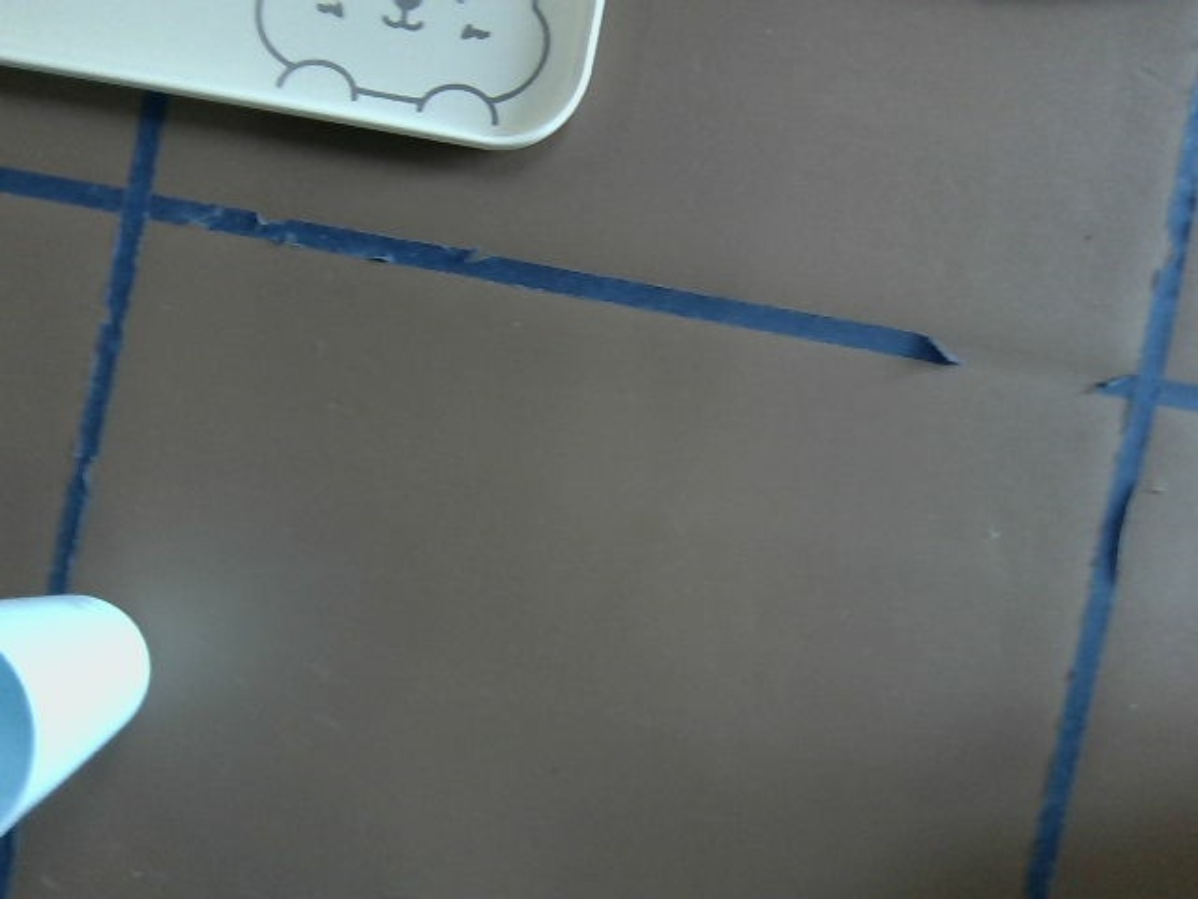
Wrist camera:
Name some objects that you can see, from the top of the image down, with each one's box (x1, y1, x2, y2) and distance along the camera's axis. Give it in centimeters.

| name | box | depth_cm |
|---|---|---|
| white tray | [0, 0, 603, 148] | 33.0 |
| blue tape | [1026, 84, 1198, 899] | 33.0 |
| blue tape | [49, 94, 167, 594] | 33.2 |
| blue tape | [0, 167, 124, 212] | 33.2 |
| blue tape | [150, 197, 958, 365] | 33.2 |
| white cup | [0, 596, 150, 835] | 28.0 |

